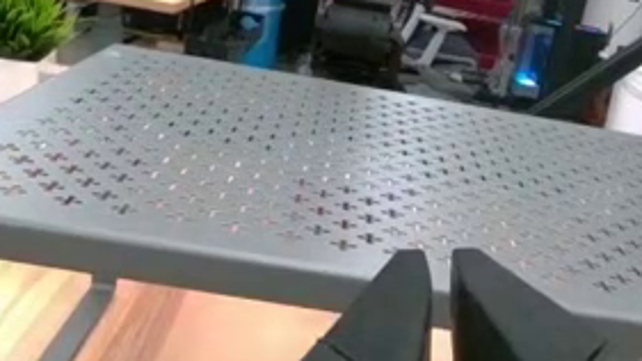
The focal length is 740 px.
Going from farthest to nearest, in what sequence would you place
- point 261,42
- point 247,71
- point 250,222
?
1. point 261,42
2. point 247,71
3. point 250,222

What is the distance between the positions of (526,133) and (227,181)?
0.622ft

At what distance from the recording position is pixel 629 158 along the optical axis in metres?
0.36

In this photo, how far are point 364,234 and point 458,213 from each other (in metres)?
0.05

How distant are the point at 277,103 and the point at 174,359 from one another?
0.16 meters

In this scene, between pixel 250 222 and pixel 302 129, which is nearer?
pixel 250 222

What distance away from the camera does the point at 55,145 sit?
0.25 meters

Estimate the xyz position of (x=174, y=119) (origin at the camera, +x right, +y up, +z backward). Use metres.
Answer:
(-0.058, 0.025, -0.302)

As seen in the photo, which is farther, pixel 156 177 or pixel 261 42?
pixel 261 42

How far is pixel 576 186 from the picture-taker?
0.31 metres

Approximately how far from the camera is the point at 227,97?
0.34 metres

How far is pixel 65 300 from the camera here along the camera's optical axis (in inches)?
17.82

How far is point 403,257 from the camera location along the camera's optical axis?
0.10 meters

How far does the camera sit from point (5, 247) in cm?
20.1

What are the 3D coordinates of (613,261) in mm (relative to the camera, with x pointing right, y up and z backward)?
(96, -27, -237)

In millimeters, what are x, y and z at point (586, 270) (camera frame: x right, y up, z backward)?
(84, -28, -228)

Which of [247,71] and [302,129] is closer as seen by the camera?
[302,129]

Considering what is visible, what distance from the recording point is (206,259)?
0.20m

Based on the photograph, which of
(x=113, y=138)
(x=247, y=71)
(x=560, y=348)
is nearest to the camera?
(x=560, y=348)

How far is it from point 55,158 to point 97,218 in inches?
1.74

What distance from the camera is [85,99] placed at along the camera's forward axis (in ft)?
1.01

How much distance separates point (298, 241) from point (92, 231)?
56mm

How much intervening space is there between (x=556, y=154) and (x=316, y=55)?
0.43m
